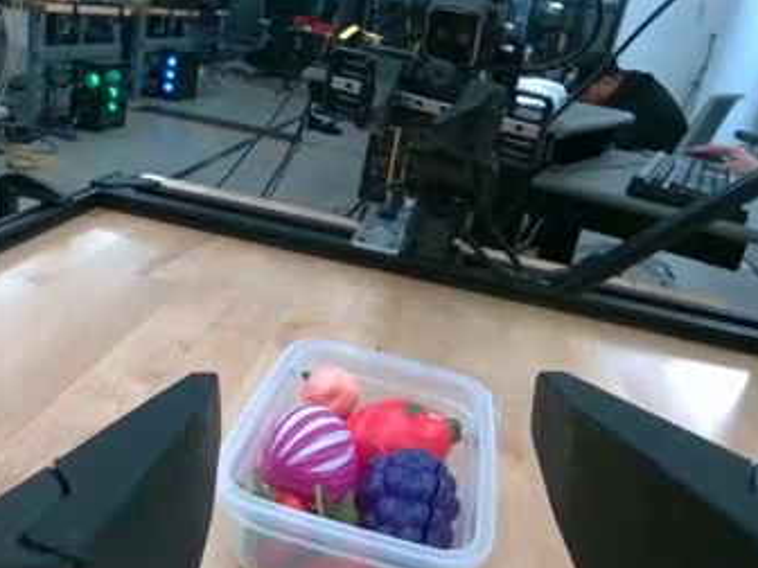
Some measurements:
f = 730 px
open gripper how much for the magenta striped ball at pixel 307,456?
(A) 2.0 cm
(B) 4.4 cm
(B)
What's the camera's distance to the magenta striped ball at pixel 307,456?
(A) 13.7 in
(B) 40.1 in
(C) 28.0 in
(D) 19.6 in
(A)
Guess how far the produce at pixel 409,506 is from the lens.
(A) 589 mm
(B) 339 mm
(B)
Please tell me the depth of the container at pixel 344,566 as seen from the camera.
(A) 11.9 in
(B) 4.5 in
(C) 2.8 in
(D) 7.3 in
(A)
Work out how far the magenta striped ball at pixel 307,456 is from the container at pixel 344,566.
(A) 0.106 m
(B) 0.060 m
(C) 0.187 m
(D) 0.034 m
(B)
